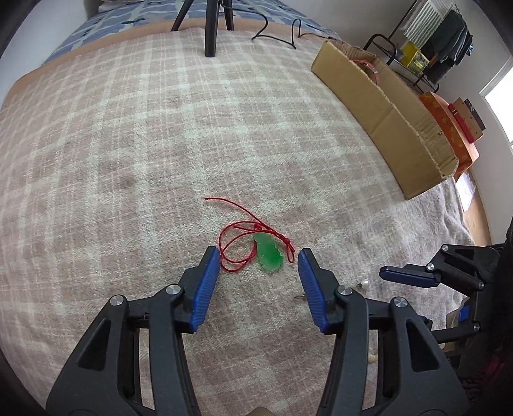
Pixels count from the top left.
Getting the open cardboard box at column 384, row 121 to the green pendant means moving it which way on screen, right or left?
left
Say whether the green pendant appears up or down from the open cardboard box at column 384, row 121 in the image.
down
